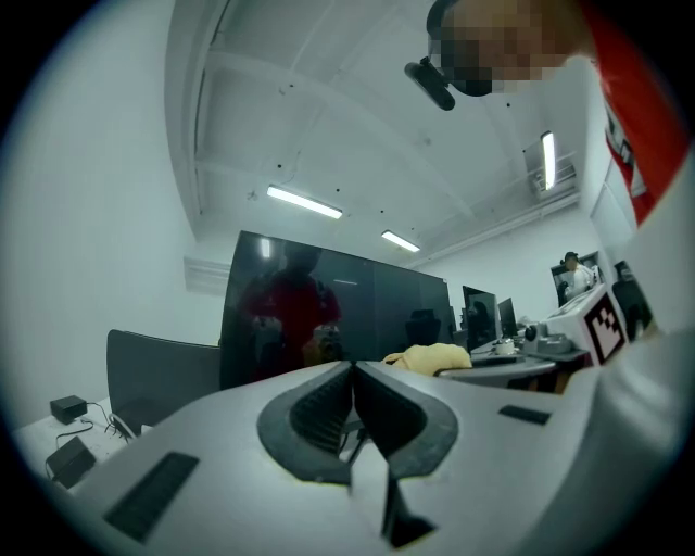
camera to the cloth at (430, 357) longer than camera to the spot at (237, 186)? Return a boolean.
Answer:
False
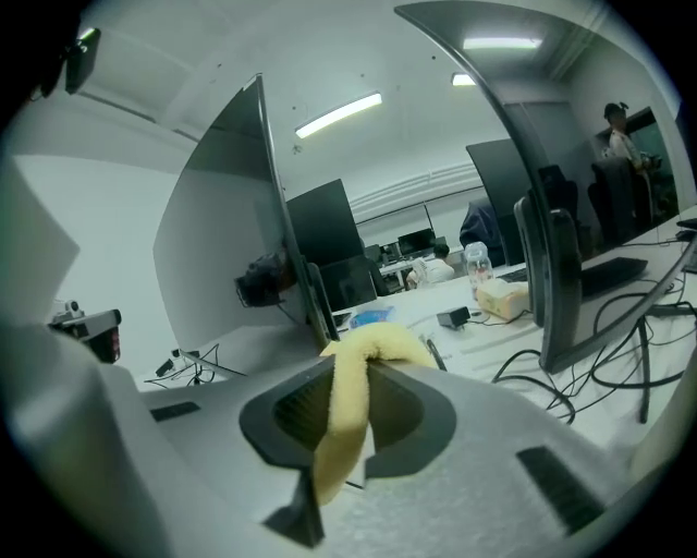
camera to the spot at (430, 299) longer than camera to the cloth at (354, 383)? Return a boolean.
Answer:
True
